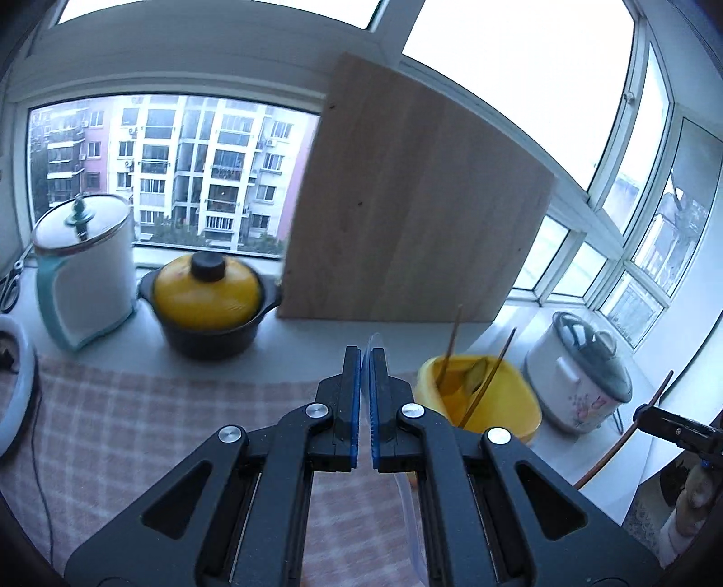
Question: What is the true 3D distance from the point at [275, 162] to the point at [362, 277], in inches?
Answer: About 9.8 inches

Question: What is the true 3D distance from the point at [196, 191] to the point at [457, 504], in inches?
Answer: About 20.6 inches

Question: What is the true 3D distance from the point at [176, 196] to the point at [536, 450], in inches?
Answer: About 30.7 inches

Question: What's the camera's distance to the point at [196, 191], in inches?
Answer: About 16.0 inches

Question: Need depth of the point at [457, 504] from the camera. Answer in inches.
Answer: About 1.7 inches

Question: Does the point at [362, 277] fall at a range of less than 37 inches from the camera?
Answer: Yes

Question: the point at [330, 103] or the point at [536, 450] nearer to camera
Answer: The point at [330, 103]

